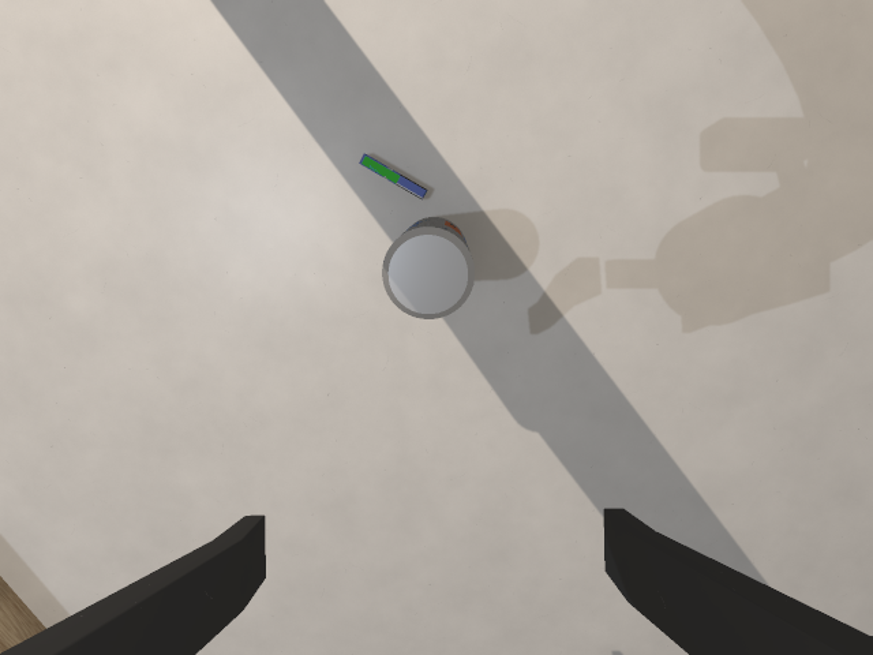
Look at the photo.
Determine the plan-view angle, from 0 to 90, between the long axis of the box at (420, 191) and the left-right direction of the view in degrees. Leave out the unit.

29

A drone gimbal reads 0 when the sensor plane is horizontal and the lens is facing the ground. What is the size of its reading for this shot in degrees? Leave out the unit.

15

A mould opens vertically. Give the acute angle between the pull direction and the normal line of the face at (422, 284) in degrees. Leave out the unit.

0

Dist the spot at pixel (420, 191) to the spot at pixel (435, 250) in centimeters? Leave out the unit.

12.4

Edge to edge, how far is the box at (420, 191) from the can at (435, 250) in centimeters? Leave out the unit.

1.4

